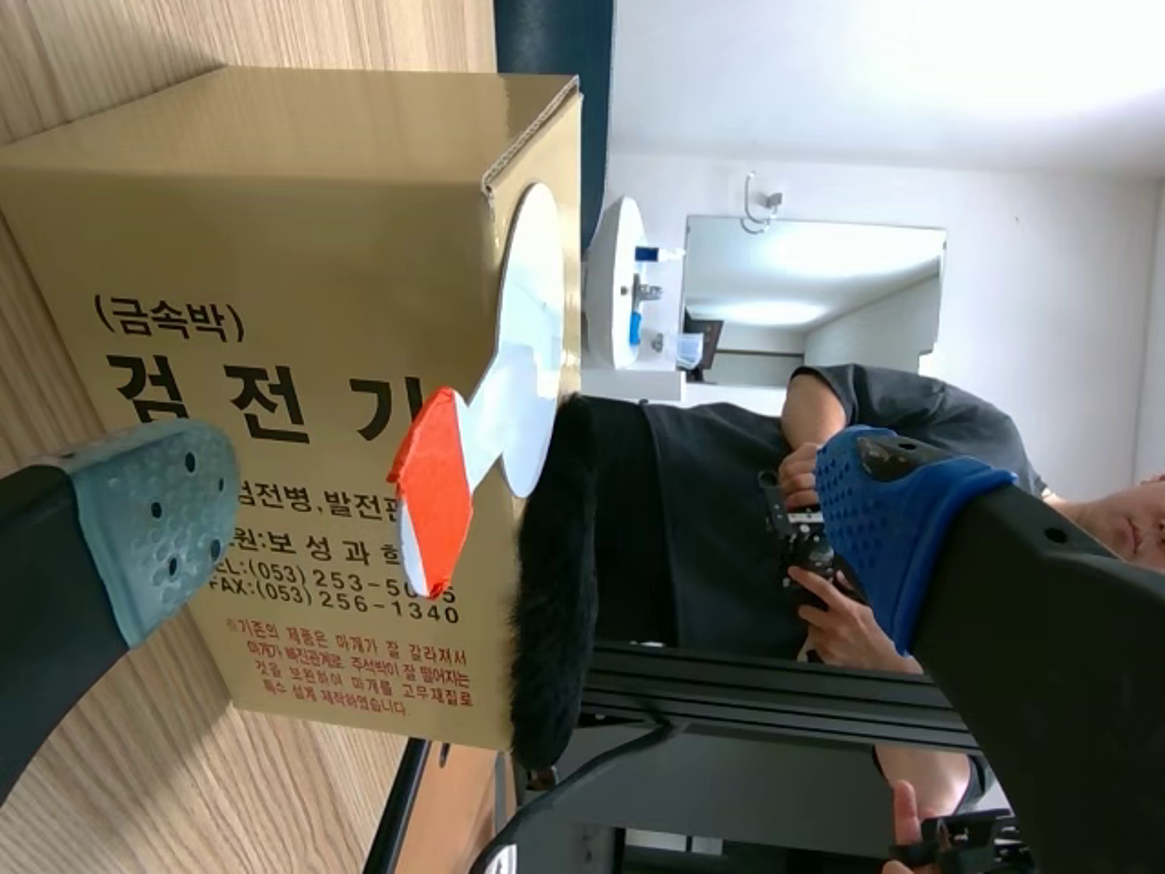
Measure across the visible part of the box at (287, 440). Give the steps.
True size: about 19.7 cm
Edge pixels: (285, 713), (290, 72)
Size in pixels = sqrt((290 - 285)^2 + (713 - 72)^2) = 641 px
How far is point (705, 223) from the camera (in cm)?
275.0
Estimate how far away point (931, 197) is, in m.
2.588
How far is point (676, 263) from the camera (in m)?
2.718
